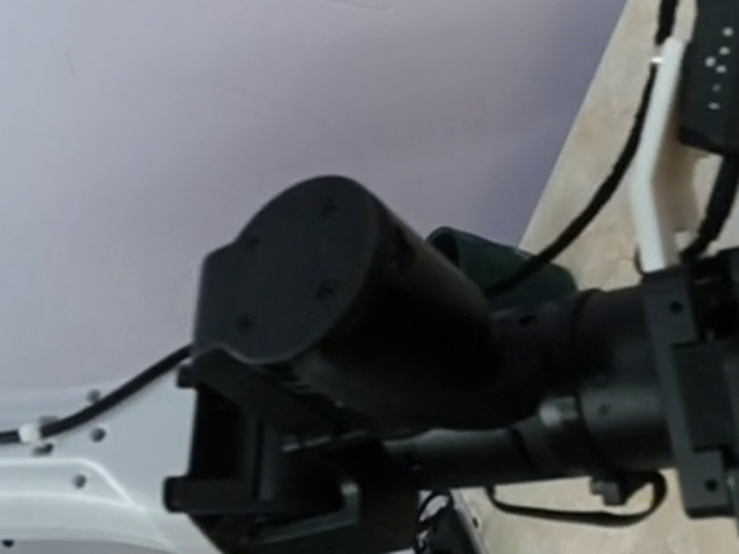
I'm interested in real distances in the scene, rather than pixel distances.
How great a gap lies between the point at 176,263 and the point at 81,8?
198mm

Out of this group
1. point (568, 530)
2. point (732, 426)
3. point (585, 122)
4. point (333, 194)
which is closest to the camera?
point (732, 426)

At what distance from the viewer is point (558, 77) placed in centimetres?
68.0

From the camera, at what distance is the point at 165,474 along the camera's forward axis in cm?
32.9

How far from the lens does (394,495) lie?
12.31 inches

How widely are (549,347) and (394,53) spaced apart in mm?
418

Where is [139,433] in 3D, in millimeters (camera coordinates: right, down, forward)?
(-84, 57, 340)

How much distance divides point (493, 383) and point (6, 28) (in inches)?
18.45

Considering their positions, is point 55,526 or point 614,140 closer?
point 55,526

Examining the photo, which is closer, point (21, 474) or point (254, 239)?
point (254, 239)

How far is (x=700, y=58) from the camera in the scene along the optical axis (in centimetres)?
25.0

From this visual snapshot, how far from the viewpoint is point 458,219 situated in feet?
2.367

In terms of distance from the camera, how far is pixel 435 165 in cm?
69.8

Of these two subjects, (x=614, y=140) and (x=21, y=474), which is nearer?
(x=21, y=474)

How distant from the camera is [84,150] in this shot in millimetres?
648

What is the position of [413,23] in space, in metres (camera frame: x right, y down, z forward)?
(0.029, -0.175, 0.644)

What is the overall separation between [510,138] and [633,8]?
0.142m

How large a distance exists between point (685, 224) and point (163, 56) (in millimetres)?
448

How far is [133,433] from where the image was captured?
340 millimetres

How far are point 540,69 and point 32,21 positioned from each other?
0.354 metres

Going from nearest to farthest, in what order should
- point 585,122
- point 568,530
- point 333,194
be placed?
point 333,194 < point 568,530 < point 585,122

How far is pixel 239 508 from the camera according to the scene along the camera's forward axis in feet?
1.049

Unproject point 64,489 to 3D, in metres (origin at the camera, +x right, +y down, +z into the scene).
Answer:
(-0.111, 0.077, 0.335)
